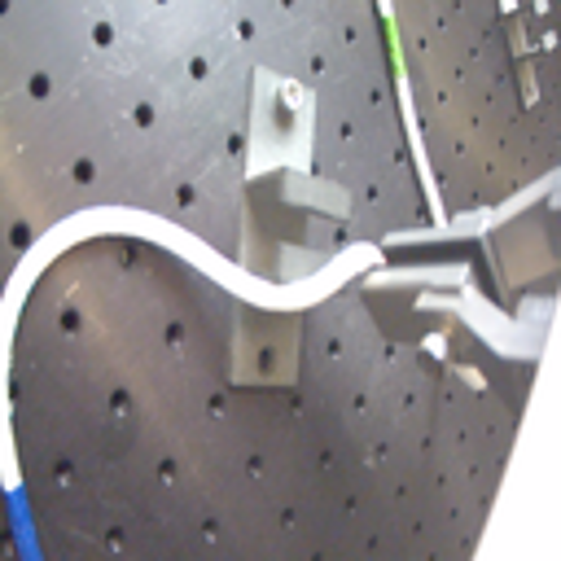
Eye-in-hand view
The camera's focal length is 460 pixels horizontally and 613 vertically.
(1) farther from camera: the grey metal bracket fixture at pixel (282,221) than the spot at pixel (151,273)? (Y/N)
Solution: Y.
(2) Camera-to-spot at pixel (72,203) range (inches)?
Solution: 5.1
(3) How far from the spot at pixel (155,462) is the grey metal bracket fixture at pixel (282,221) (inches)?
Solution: 3.1
